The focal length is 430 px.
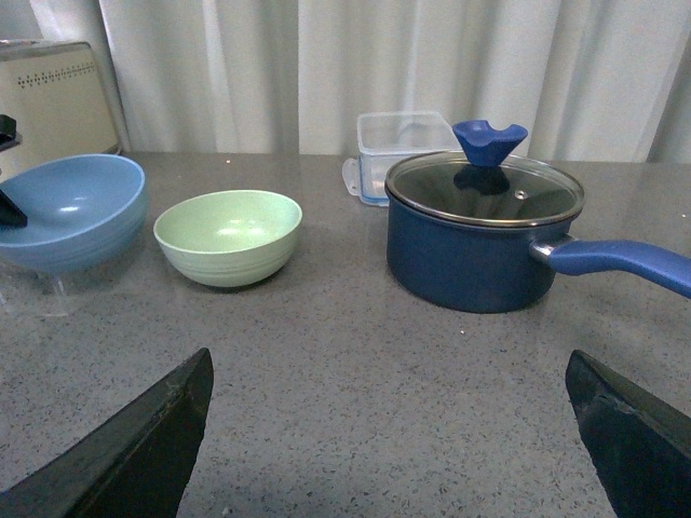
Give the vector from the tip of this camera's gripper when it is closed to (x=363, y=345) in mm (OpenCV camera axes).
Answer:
(6, 41, 232)

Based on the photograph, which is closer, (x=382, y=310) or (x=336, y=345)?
(x=336, y=345)

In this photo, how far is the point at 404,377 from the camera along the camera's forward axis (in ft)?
0.999

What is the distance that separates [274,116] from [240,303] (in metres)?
0.464

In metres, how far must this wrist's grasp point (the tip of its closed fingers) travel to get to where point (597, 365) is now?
0.047

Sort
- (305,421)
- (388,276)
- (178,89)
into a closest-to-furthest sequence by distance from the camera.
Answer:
(305,421)
(388,276)
(178,89)

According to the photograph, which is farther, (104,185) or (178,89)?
(178,89)

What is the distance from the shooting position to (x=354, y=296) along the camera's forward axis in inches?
15.32

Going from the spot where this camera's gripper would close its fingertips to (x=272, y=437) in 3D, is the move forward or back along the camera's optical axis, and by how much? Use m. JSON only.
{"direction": "forward", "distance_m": 0.162}

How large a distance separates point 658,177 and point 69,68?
0.891 m

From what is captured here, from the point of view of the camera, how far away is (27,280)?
41.5cm

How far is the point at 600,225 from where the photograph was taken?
522 mm

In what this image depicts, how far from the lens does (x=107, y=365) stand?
1.037 ft

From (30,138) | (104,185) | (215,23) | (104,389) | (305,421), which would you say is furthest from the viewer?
(215,23)

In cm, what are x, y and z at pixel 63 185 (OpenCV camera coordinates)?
(-28.8, -8.1, 43.4)

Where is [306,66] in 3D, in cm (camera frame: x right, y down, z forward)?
(-6.3, -31.4, 67.8)

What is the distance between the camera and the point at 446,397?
0.288m

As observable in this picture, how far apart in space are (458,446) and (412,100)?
579 mm

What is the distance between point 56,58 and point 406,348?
2.025ft

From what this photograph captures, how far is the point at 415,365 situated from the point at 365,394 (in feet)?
0.151

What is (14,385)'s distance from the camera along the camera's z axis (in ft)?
0.983

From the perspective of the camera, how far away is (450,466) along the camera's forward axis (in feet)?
0.802

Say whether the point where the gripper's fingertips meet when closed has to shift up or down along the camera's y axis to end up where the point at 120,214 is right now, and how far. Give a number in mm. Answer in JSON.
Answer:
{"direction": "up", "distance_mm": 64}

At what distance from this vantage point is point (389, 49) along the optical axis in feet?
2.175

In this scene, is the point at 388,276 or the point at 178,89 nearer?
the point at 388,276

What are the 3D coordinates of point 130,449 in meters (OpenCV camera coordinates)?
(-0.034, 0.030, 0.068)

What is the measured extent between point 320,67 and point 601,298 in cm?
52.7
